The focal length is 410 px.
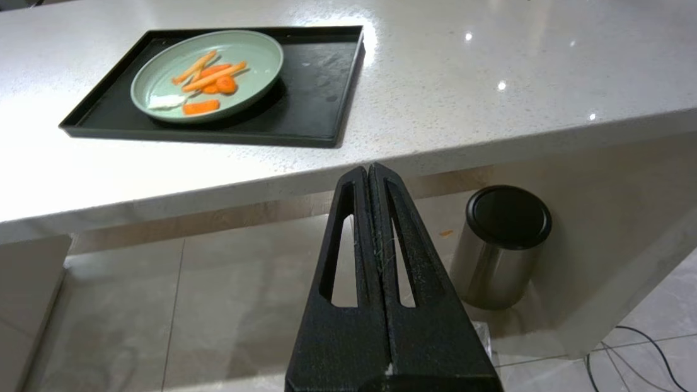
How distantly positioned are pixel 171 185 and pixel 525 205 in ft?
2.987

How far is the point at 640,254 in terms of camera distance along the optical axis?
0.781m

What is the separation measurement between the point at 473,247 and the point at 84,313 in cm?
123.9

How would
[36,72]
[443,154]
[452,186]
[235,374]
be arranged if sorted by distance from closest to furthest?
[443,154] < [36,72] < [235,374] < [452,186]

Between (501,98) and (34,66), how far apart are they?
0.696m

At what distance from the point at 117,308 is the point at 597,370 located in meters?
1.432

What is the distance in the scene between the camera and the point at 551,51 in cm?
54.9

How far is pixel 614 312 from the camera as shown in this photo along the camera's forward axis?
2.937 ft

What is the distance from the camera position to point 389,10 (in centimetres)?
65.7

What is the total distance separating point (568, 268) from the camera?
3.419ft

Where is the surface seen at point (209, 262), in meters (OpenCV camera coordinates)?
(-0.482, 0.231, 1.390)

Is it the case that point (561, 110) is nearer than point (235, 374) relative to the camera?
Yes

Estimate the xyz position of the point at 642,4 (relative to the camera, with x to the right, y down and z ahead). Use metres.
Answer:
(0.444, -0.290, 0.620)

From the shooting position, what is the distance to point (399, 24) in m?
0.622

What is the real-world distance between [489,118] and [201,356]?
1.078 metres

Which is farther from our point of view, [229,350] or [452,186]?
[452,186]

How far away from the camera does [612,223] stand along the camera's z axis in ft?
2.763

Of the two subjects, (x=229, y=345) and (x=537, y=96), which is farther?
(x=229, y=345)

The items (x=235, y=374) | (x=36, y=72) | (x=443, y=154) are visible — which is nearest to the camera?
(x=443, y=154)

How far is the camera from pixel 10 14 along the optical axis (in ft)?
2.542

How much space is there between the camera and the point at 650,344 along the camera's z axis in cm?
111.8

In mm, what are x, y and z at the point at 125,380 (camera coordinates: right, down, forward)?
(-641, 530, 1139)

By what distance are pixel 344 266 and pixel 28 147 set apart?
96.7 cm
